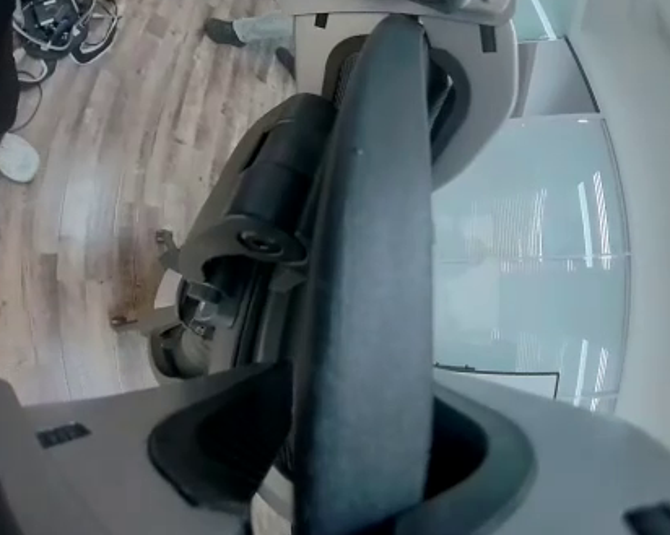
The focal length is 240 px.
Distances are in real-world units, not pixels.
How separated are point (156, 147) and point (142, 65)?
429 millimetres

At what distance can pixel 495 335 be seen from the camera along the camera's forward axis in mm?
1622

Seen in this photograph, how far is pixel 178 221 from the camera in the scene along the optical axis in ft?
3.276

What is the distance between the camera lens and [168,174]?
948 millimetres

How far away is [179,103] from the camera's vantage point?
3.136 ft

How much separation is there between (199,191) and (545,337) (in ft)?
7.872

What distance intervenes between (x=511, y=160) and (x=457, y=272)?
3.249 ft

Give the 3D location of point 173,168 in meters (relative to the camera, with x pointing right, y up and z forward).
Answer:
(-0.758, 0.451, 0.967)

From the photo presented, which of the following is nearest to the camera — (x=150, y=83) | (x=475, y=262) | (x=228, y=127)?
(x=150, y=83)

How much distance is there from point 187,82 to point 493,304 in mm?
2426

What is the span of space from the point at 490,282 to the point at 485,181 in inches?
30.88

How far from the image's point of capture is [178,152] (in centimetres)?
98.0

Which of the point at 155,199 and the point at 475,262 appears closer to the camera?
the point at 155,199

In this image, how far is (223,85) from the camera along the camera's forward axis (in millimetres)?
1178

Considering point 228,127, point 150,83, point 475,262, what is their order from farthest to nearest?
1. point 475,262
2. point 228,127
3. point 150,83

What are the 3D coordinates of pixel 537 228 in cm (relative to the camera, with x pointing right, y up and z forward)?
(148.2, 26.1, 147.8)

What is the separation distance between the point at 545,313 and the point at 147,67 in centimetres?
280.8

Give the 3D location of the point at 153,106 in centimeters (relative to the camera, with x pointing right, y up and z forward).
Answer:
(-84.7, 72.9, 84.2)

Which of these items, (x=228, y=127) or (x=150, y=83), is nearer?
(x=150, y=83)

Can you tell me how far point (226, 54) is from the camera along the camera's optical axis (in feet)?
3.831

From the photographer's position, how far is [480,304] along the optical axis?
168.6cm

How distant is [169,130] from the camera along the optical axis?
930 mm
